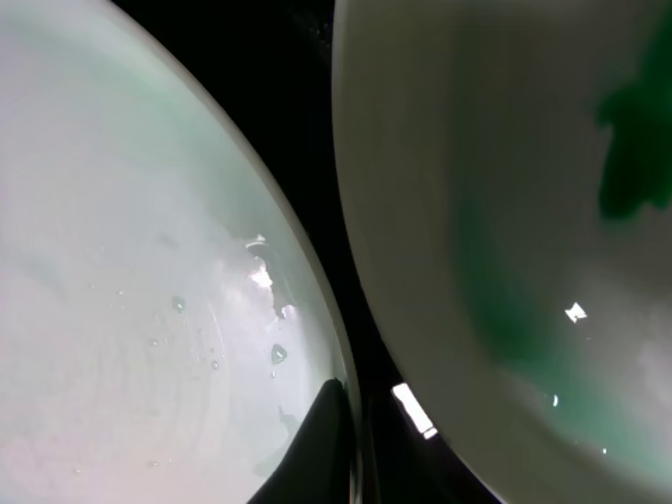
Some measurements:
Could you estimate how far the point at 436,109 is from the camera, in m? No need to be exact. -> About 0.07 metres.
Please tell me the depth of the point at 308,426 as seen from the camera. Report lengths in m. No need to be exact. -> About 0.07 metres.
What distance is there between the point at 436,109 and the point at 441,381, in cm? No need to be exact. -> About 5 centimetres.
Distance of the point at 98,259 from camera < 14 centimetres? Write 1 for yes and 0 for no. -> 1
